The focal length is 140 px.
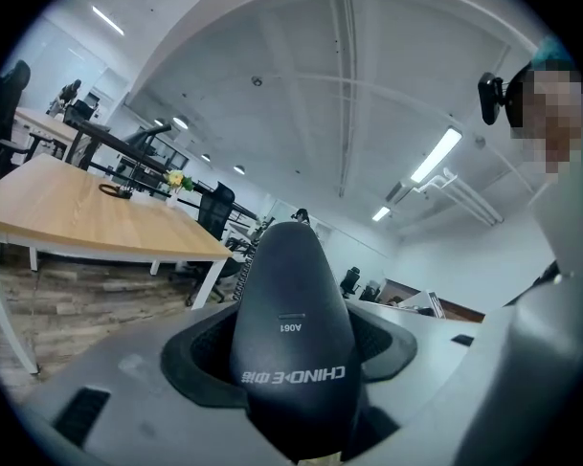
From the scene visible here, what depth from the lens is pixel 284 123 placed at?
3.039 m

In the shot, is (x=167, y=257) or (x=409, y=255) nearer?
(x=167, y=257)

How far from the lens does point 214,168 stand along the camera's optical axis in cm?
622.6

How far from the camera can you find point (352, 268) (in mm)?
4865

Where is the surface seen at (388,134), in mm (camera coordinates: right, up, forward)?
(1686, 1704, 1948)

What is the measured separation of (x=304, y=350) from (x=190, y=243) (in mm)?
792

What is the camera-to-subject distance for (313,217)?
5387 millimetres

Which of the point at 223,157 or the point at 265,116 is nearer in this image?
the point at 265,116

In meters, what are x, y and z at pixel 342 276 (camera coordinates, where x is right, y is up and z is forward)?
(1.826, -1.554, 4.955)

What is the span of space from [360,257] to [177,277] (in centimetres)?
520.8

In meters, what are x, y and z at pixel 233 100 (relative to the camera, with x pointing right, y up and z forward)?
(-1.484, 3.401, 2.765)

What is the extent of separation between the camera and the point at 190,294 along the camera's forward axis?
111.2 centimetres

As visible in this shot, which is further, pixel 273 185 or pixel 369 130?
pixel 273 185

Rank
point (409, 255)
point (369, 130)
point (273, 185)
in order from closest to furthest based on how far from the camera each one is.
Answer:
1. point (369, 130)
2. point (409, 255)
3. point (273, 185)

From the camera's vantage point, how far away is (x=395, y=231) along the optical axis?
4.524 meters

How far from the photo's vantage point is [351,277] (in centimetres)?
470.7

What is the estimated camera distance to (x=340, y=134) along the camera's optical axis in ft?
8.339

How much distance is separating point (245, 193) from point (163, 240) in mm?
5769

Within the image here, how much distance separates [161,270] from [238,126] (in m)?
4.625

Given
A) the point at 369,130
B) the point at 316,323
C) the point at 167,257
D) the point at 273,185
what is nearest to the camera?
the point at 316,323

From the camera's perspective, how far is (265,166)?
18.901ft

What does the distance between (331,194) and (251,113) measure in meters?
3.829

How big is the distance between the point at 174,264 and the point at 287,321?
181.2cm
